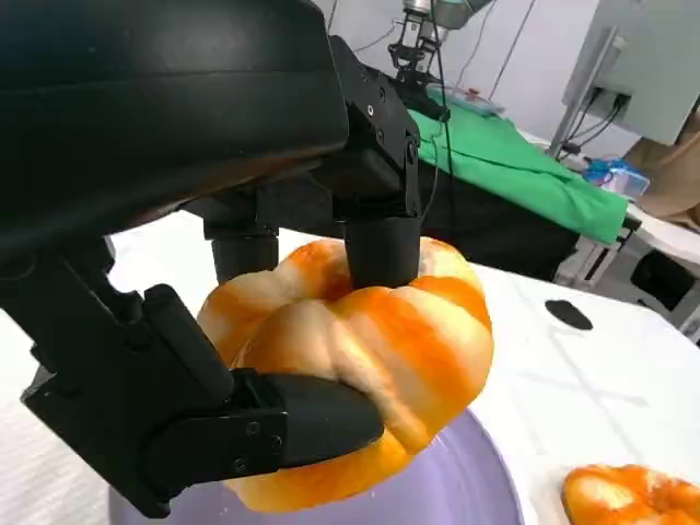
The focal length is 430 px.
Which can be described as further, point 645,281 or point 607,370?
point 645,281

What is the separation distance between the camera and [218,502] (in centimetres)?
19.7

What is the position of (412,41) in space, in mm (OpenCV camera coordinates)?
(134, -526, 1006)

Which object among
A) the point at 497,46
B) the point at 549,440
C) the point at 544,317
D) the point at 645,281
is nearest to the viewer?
the point at 549,440

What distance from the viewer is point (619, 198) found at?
71.6cm

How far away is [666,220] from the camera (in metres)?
0.935

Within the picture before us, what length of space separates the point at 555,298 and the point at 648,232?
0.364 metres

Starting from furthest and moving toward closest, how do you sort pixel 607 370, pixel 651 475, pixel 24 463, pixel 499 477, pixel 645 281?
pixel 645 281, pixel 607 370, pixel 651 475, pixel 499 477, pixel 24 463

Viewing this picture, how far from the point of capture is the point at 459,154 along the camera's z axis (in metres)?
0.687

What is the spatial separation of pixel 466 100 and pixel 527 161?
0.636 meters

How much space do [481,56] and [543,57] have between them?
0.846 ft

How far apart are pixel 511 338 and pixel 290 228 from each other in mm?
400

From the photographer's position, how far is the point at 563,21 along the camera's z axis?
1.733 metres

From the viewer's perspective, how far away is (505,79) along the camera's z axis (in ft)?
6.093

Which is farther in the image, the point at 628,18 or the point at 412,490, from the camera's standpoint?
the point at 628,18

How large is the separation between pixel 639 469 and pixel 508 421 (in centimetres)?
8.4

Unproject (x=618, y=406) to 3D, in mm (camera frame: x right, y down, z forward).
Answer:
(233, 127, 378)

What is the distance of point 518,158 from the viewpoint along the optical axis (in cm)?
80.3

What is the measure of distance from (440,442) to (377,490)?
0.052m

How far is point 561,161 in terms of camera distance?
1.292 meters

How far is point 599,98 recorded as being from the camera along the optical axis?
1.160m

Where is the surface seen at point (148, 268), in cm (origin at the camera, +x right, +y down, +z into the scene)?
(-17.2, 0.4, 35.6)

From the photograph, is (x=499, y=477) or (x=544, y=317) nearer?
(x=499, y=477)
